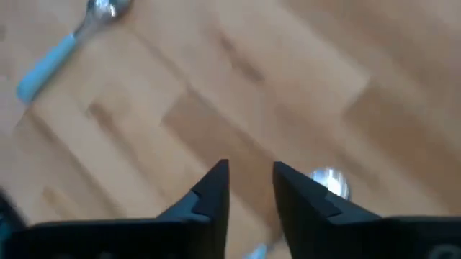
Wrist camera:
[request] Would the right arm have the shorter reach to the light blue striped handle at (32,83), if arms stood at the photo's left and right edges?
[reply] No.
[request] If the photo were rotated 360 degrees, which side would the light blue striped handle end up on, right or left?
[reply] Left.
